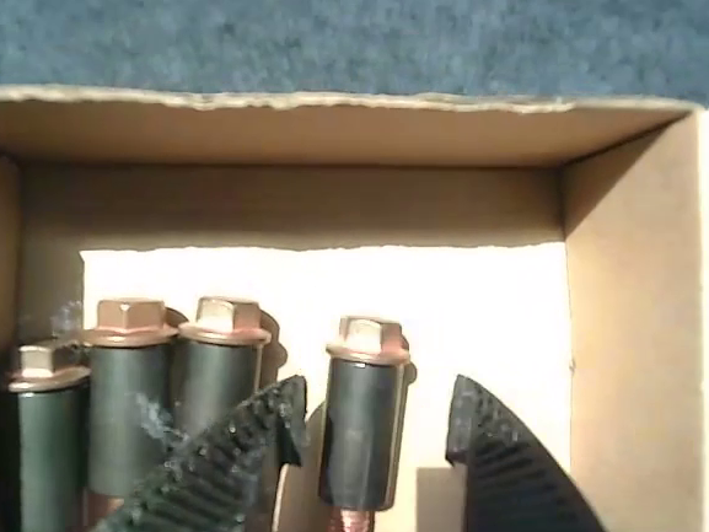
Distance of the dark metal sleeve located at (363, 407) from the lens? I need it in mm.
119
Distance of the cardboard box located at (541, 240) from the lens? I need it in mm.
145
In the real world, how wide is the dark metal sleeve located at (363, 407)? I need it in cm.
1.7
